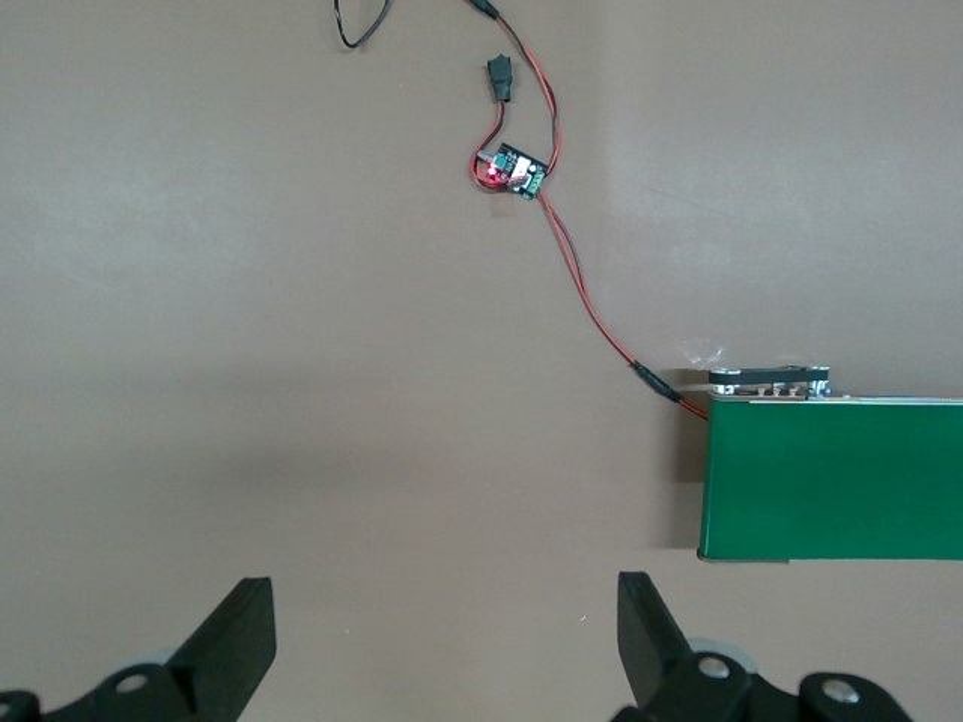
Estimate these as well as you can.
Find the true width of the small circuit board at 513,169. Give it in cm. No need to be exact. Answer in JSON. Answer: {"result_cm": 3}
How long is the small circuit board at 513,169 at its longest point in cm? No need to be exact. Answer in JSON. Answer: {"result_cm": 5}
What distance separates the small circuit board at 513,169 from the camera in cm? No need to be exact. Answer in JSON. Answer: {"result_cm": 54}
